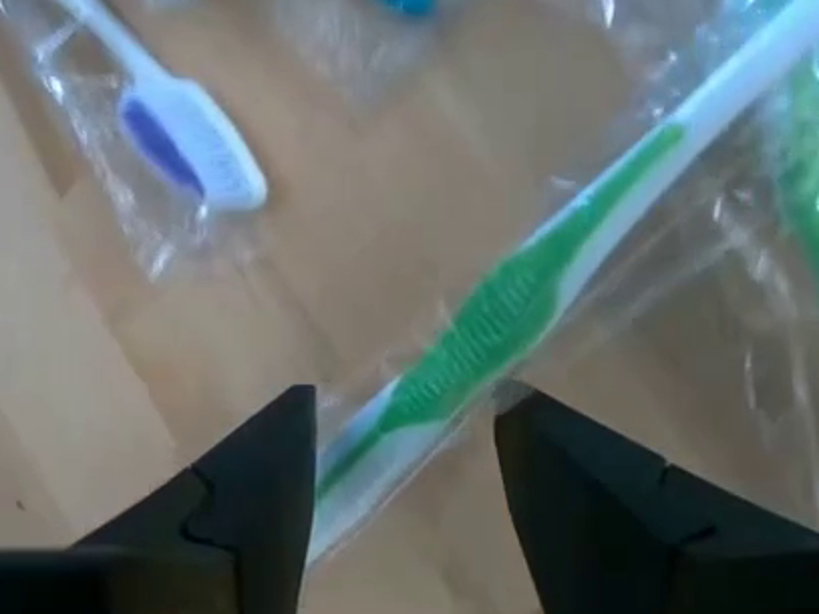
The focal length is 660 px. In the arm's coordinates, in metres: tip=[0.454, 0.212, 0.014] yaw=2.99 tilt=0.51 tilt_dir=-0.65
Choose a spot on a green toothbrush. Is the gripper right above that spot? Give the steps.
Green toothbrush: at (492, 325)
Spot straight below the gripper: (427, 398)
Error right in the picture ≈ 0.011 m
Error up in the picture ≈ 0.014 m
Picture right, in the arm's axes = (cos(yaw), sin(yaw)) = (cos(2.99), sin(2.99)) = (-0.989, 0.151)
Picture up, in the arm's axes = (-sin(yaw), cos(yaw)) = (-0.151, -0.989)
Move = error right × picture right + error up × picture up = 0.011 × (-0.989, 0.151) + 0.014 × (-0.151, -0.989) = (-0.013, -0.012) m
New position = tip + move = (0.454, 0.212) + (-0.013, -0.012) = (0.441, 0.200) m
Length of the move = √((-0.013)² + (-0.012)²) = 0.018 m
Lined up (within 0.02 m)? 0.018 < 0.02, so yes
